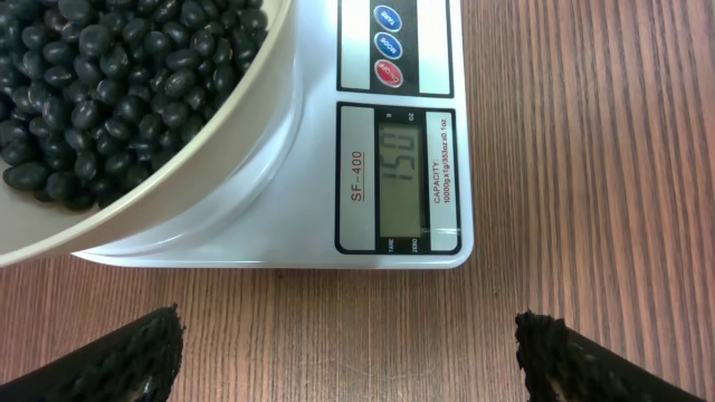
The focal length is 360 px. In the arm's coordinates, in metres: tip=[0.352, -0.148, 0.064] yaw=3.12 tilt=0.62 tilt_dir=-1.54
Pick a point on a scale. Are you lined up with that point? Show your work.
Scale: pixel (346, 197)
Where the gripper would land, going straight down: (361, 299)
Gap right in the picture ≈ -0.006 m
Gap up in the picture ≈ 0.045 m
Picture right, in the arm's axes = (cos(yaw), sin(yaw)) = (cos(3.12), sin(3.12)) = (-1.000, 0.022)
Picture up, in the arm's axes = (-sin(yaw), cos(yaw)) = (-0.022, -1.000)
Move = gap right * picture right + gap up * picture up = -0.006 * (-1.000, 0.022) + 0.045 * (-0.022, -1.000) = (0.005, -0.045) m
New position = tip + move = (0.352, -0.148) + (0.005, -0.045) = (0.357, -0.193) m
Distance to move = sqrt(0.005^2 + (-0.045)^2) = 0.045 m
Lined up (within 0.02 m)? 0.045 >= 0.02, so no
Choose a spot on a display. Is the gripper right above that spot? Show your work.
Display: pixel (400, 135)
Where the gripper would land, going straight down: (361, 299)
Gap right in the picture ≈ 0.017 m
Gap up in the picture ≈ 0.074 m
Picture right, in the arm's axes = (cos(yaw), sin(yaw)) = (cos(3.12), sin(3.12)) = (-1.000, 0.022)
Picture up, in the arm's axes = (-sin(yaw), cos(yaw)) = (-0.022, -1.000)
Move = gap right * picture right + gap up * picture up = 0.017 * (-1.000, 0.022) + 0.074 * (-0.022, -1.000) = (-0.019, -0.074) m
New position = tip + move = (0.352, -0.148) + (-0.019, -0.074) = (0.333, -0.222) m
Distance to move = sqrt((-0.019)^2 + (-0.074)^2) = 0.076 m
Lined up (within 0.02 m)? 0.076 >= 0.02, so no
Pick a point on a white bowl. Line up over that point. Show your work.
White bowl: pixel (58, 236)
Where the gripper would land, going straight down: (361, 299)
Gap right in the picture ≈ -0.057 m
Gap up in the picture ≈ 0.022 m
Picture right, in the arm's axes = (cos(yaw), sin(yaw)) = (cos(3.12), sin(3.12)) = (-1.000, 0.022)
Picture up, in the arm's axes = (-sin(yaw), cos(yaw)) = (-0.022, -1.000)
Move = gap right * picture right + gap up * picture up = -0.057 * (-1.000, 0.022) + 0.022 * (-0.022, -1.000) = (0.057, -0.023) m
New position = tip + move = (0.352, -0.148) + (0.057, -0.023) = (0.409, -0.171) m
Distance to move = sqrt(0.057^2 + (-0.023)^2) = 0.061 m
Already lined up (within 0.02 m)? 0.061 >= 0.02, so no
